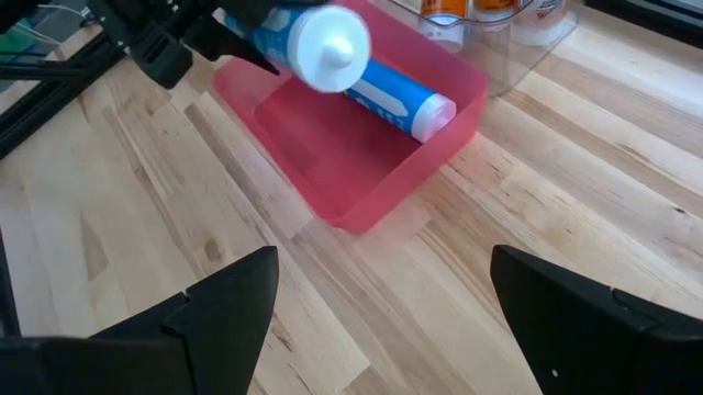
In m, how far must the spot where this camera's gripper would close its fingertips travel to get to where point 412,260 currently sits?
0.225

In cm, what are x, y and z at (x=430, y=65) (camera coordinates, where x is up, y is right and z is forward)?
(13.5, 7.3, 36.4)

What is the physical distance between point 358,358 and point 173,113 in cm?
42.4

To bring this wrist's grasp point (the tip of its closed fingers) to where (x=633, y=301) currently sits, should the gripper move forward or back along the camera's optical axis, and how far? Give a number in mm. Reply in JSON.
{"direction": "back", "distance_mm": 40}

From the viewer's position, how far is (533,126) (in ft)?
1.126

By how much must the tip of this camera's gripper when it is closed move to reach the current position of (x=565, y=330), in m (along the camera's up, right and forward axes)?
(-0.010, 0.033, -0.034)

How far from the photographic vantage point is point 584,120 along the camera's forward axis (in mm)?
331

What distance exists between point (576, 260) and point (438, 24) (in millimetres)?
251

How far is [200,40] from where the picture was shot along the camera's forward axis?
26.0 cm

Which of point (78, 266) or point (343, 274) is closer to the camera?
point (343, 274)

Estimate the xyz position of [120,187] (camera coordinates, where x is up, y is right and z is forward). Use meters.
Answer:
(0.014, -0.324, 0.481)

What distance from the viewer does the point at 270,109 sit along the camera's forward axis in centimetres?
45.4

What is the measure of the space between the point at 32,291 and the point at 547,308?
23.50 inches

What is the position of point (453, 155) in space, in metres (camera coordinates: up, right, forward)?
(0.042, 0.094, 0.355)

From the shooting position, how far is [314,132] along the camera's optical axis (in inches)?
16.50

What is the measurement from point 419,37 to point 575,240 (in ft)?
0.766

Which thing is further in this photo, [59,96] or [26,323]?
[59,96]

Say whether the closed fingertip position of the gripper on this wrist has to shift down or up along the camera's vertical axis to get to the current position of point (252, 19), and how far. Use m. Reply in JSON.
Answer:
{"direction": "up", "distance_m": 0.131}

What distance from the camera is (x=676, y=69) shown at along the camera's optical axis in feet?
1.063

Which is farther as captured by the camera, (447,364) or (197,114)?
(197,114)

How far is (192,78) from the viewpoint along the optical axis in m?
0.529

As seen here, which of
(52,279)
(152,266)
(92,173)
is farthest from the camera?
(92,173)

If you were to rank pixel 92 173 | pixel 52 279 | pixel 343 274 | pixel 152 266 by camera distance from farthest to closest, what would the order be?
pixel 92 173, pixel 52 279, pixel 152 266, pixel 343 274

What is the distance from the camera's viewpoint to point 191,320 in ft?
0.203

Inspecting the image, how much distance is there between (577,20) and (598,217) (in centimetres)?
22.1

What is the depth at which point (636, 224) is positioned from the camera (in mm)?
286

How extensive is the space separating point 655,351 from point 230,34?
298 mm
